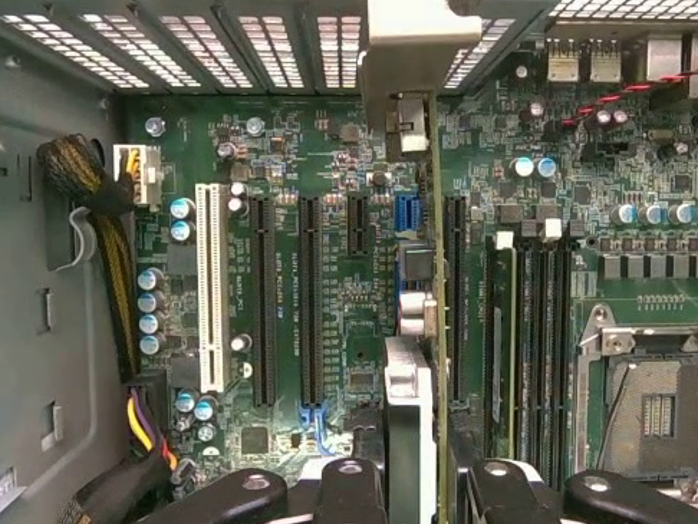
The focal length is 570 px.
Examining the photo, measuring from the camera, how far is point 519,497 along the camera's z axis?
9.5cm

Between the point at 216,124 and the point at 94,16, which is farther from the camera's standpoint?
the point at 216,124

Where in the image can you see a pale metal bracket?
(415, 5)

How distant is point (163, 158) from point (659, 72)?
0.20 meters

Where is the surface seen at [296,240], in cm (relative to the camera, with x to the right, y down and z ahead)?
(-2.2, -0.9, 24.5)

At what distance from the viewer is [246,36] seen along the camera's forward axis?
16.3cm

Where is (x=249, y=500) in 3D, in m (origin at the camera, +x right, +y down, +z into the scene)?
(-0.017, 0.040, 0.096)

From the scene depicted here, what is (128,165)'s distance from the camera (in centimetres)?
21.2

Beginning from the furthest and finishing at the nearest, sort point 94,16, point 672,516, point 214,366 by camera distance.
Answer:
point 214,366 > point 94,16 > point 672,516

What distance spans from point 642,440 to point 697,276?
78mm

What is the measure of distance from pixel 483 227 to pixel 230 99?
4.77 inches

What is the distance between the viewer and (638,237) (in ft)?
0.80

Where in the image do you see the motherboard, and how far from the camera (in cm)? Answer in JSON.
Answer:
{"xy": [308, 162], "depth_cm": 24.2}

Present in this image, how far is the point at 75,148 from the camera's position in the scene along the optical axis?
17.6 centimetres

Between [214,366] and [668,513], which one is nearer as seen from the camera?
[668,513]

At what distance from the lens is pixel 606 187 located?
24.3 centimetres

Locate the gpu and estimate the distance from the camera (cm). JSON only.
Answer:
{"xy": [411, 391], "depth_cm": 13.9}

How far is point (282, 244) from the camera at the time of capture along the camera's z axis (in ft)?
0.80

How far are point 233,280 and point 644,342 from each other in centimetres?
18.4

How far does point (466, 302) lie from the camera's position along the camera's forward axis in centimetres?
24.6

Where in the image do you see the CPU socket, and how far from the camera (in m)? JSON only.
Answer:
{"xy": [661, 406], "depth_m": 0.250}
